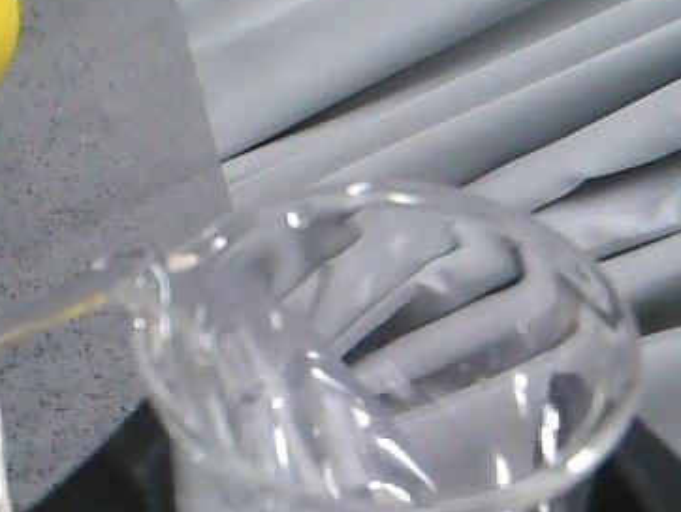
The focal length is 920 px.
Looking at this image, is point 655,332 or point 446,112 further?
point 446,112

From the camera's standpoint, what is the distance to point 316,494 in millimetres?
76

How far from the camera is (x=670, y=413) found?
589 millimetres

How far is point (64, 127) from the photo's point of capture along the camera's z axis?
518 mm

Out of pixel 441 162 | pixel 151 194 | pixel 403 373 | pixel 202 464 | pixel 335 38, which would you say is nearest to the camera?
pixel 202 464

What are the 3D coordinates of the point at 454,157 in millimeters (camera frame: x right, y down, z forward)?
(81, -71, 651)

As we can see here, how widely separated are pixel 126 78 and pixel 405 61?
21.3cm

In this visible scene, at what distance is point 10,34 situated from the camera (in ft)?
1.108

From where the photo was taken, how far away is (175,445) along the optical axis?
9.9cm

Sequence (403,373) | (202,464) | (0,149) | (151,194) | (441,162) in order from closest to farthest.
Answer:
(202,464) → (403,373) → (0,149) → (151,194) → (441,162)

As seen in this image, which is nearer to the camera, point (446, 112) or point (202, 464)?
point (202, 464)

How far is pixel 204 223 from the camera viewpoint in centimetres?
65.5

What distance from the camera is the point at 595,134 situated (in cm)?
61.1

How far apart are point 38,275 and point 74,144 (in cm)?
10.5

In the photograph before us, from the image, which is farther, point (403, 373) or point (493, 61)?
point (493, 61)

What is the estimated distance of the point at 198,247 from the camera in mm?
98

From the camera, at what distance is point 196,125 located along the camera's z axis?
70.9cm

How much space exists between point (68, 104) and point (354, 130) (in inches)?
8.99

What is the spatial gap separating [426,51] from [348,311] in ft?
2.025

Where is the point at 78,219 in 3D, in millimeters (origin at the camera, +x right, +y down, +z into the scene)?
(-138, -20, 496)

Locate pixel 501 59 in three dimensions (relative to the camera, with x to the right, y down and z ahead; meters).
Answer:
(0.117, -0.143, 0.658)

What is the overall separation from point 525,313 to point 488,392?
1.4cm
